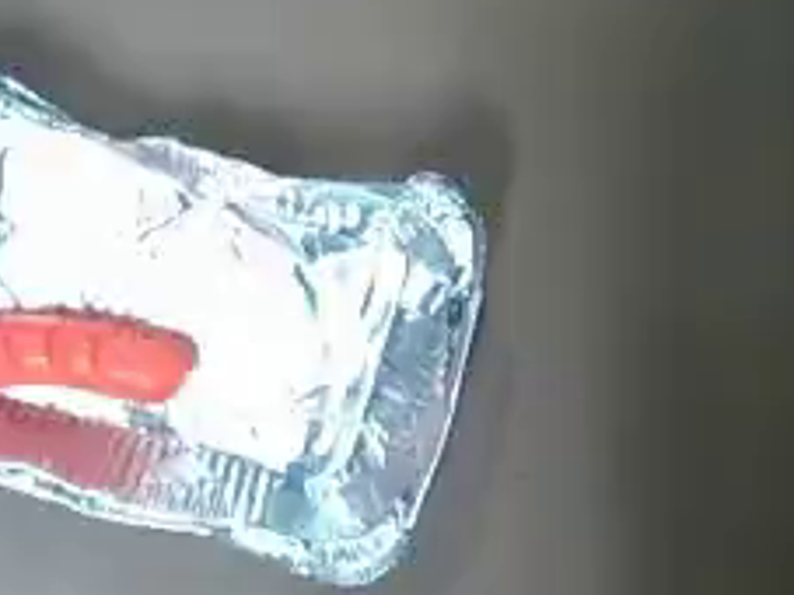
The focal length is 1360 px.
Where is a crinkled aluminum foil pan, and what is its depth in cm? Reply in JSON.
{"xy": [285, 439], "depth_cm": 53.7}
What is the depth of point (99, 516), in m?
0.566
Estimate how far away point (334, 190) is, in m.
0.475
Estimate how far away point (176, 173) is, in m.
0.489
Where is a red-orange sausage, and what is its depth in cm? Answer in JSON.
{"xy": [57, 355], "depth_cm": 53.1}
